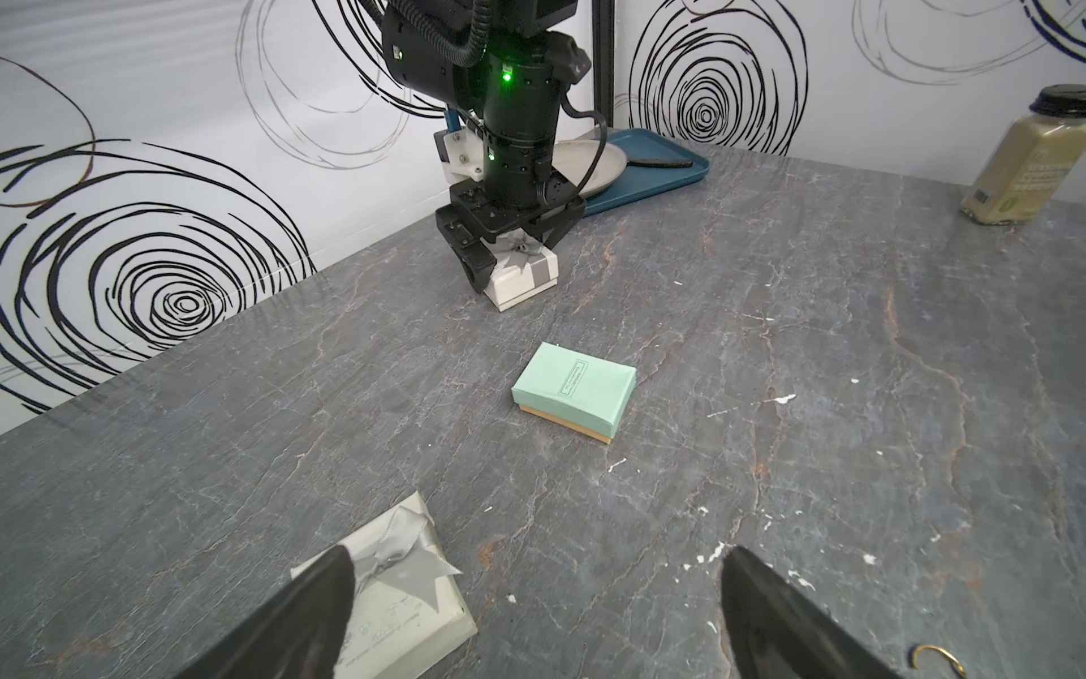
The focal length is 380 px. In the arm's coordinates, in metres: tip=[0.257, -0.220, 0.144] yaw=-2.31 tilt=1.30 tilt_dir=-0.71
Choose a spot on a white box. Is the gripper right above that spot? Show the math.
White box: pixel (526, 272)
Where the gripper would land: (576, 671)
Gap right in the picture ≈ -0.027 m
Gap up in the picture ≈ 0.294 m
Picture right, in the arm's axes = (cos(yaw), sin(yaw)) = (cos(-2.31), sin(-2.31)) = (-0.674, -0.739)
Picture up, in the arm's axes = (-sin(yaw), cos(yaw)) = (0.739, -0.674)
Move = gap right * picture right + gap up * picture up = -0.027 * (-0.674, -0.739) + 0.294 * (0.739, -0.674) = (0.235, -0.178) m
New position = tip + move = (0.257, -0.220) + (0.235, -0.178) = (0.492, -0.398) m
Length of the move = sqrt(0.235^2 + (-0.178)^2) = 0.295 m
Lined up (within 0.02 m)? 0.295 >= 0.02, so no
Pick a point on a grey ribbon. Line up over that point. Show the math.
Grey ribbon: pixel (397, 559)
Where the gripper would land: (576, 671)
Gap right in the picture ≈ -0.087 m
Gap up in the picture ≈ 0.038 m
Picture right, in the arm's axes = (cos(yaw), sin(yaw)) = (cos(-2.31), sin(-2.31)) = (-0.674, -0.739)
Picture up, in the arm's axes = (-sin(yaw), cos(yaw)) = (0.739, -0.674)
Move = gap right * picture right + gap up * picture up = -0.087 * (-0.674, -0.739) + 0.038 * (0.739, -0.674) = (0.087, 0.039) m
New position = tip + move = (0.257, -0.220) + (0.087, 0.039) = (0.344, -0.181) m
Length of the move = sqrt(0.087^2 + 0.039^2) = 0.095 m
Lined up before the move (within 0.02 m)? 0.095 >= 0.02, so no
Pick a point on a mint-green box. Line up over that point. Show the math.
Mint-green box: pixel (578, 387)
Where the gripper would land: (576, 671)
Gap right in the picture ≈ 0.015 m
Gap up in the picture ≈ 0.147 m
Picture right, in the arm's axes = (cos(yaw), sin(yaw)) = (cos(-2.31), sin(-2.31)) = (-0.674, -0.739)
Picture up, in the arm's axes = (-sin(yaw), cos(yaw)) = (0.739, -0.674)
Move = gap right * picture right + gap up * picture up = 0.015 * (-0.674, -0.739) + 0.147 * (0.739, -0.674) = (0.099, -0.110) m
New position = tip + move = (0.257, -0.220) + (0.099, -0.110) = (0.356, -0.330) m
Length of the move = sqrt(0.099^2 + (-0.110)^2) = 0.148 m
Lined up before the move (within 0.02 m)? 0.148 >= 0.02, so no
